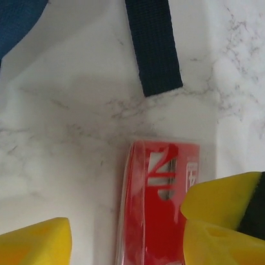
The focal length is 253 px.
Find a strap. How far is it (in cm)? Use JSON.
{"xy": [153, 45], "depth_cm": 14.6}
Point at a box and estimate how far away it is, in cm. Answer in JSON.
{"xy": [155, 219], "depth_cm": 16.1}
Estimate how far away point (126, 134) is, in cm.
15.3
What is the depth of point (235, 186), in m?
0.098
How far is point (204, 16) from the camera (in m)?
0.197
